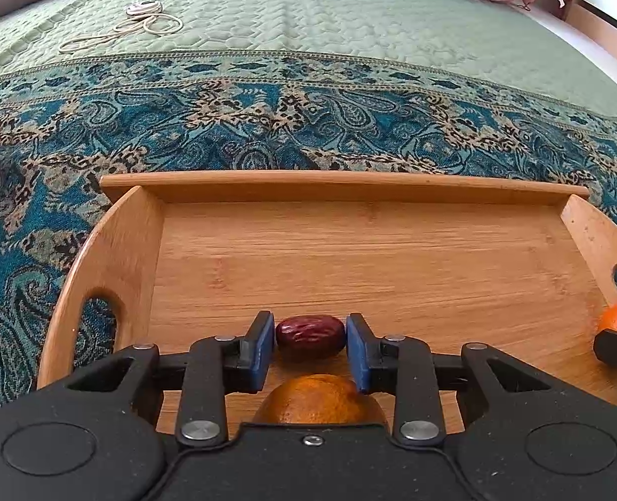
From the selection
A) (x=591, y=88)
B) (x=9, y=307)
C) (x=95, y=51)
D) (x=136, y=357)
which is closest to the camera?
(x=136, y=357)

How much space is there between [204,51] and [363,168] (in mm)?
262

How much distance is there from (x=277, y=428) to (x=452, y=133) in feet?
1.062

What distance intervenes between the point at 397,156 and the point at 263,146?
0.343 ft

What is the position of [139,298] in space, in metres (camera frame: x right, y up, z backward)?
(-0.084, -0.025, -0.173)

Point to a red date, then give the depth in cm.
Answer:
[311,335], 14.7 cm

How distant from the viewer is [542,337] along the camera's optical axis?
18.8 cm

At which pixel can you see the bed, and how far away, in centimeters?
(315, 7), 55.6 centimeters

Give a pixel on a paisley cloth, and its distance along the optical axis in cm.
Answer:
(365, 117), 31.2 cm

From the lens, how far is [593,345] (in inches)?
6.99

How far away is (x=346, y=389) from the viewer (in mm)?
116

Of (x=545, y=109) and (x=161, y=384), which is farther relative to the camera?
(x=545, y=109)

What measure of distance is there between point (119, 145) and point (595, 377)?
376mm

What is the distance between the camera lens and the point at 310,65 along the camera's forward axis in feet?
1.231

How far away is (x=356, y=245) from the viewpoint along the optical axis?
216 mm

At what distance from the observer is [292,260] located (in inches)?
8.04

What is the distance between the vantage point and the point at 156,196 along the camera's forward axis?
0.213 m

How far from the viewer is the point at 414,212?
0.777ft

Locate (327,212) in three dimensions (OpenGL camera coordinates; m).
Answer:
(0.011, 0.023, -0.227)

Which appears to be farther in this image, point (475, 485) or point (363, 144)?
point (363, 144)
